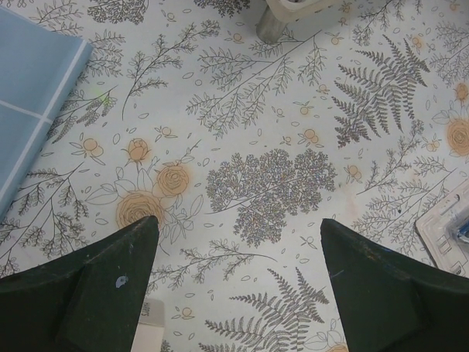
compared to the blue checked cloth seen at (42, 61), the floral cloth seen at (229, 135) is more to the right in this shot.
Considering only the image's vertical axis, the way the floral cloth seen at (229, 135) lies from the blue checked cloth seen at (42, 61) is down.
